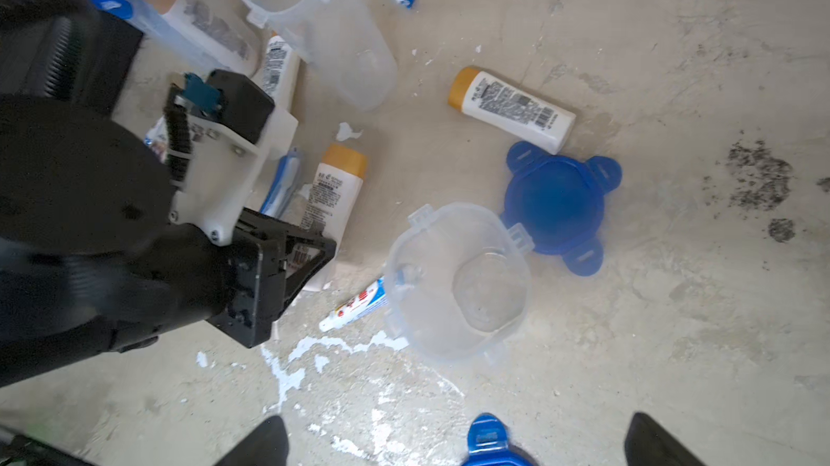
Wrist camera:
Depth to the toothpaste tube near (370, 299), please. Answer in inches.
Answer: 13.0
The bottle near (481, 96) — real length? Answer in inches.
Answer: 4.6
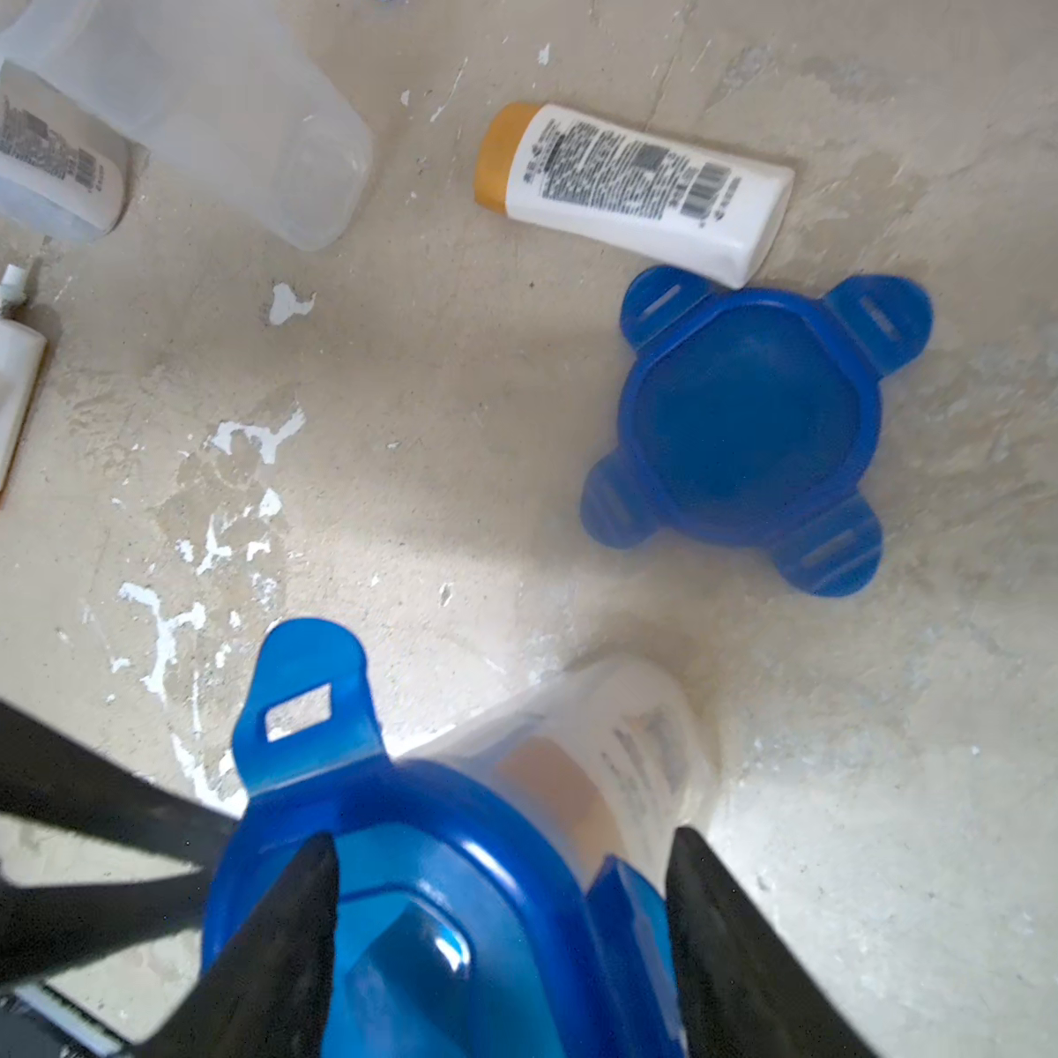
Depth to the blue lid near (751, 409), please. Answer in inches.
Answer: 8.3
The small toothpaste tube near (681, 204) — real length? Answer in inches.
Answer: 4.8
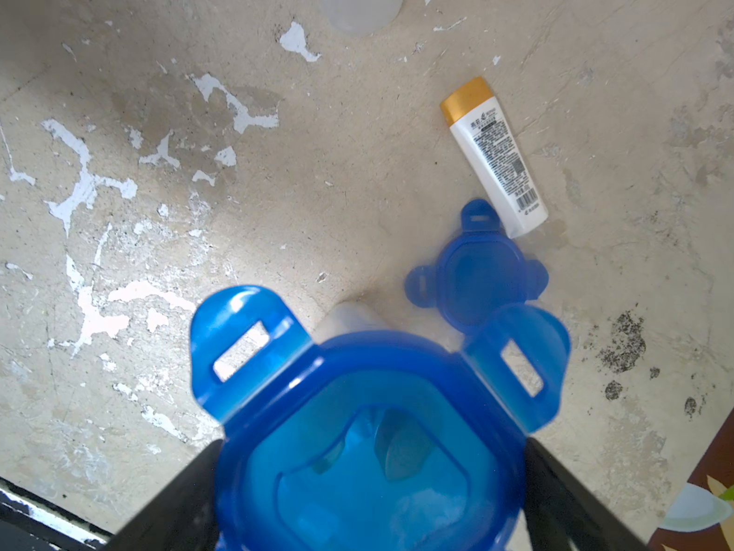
Depth to the small toothpaste tube near (472, 111), please. Answer in inches.
Answer: 9.4
